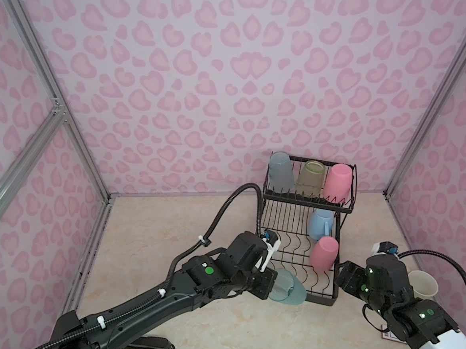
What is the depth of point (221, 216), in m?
0.58
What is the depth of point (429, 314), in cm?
51.6
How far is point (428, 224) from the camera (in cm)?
104.8
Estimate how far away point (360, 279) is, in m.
0.68
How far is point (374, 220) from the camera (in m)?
1.14
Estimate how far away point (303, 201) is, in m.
0.87
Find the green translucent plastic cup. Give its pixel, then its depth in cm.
(308, 186), 93.8 cm
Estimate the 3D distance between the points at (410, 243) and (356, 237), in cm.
22.2
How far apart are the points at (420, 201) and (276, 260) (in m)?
0.58
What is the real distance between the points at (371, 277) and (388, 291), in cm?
3.9
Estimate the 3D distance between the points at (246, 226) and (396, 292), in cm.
62.7
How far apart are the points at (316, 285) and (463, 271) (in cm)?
41.3
